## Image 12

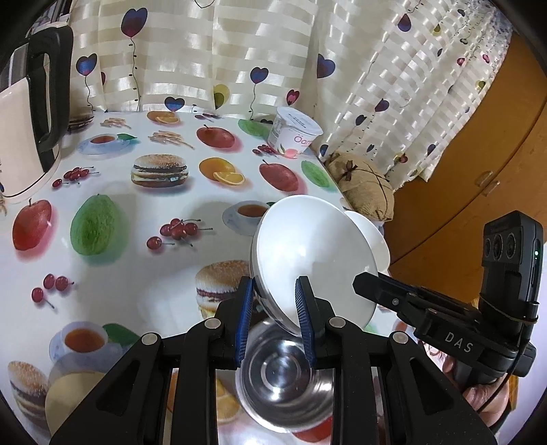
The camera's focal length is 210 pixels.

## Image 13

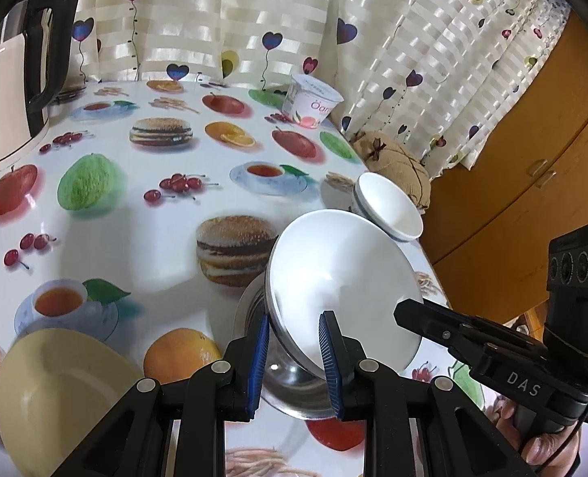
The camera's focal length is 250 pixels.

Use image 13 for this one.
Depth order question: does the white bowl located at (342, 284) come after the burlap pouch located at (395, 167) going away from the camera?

No.

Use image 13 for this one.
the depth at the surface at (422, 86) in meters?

0.643 m.

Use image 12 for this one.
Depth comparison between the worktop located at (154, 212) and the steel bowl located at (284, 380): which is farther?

The worktop.

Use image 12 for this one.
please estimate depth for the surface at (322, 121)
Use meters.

0.477 m.

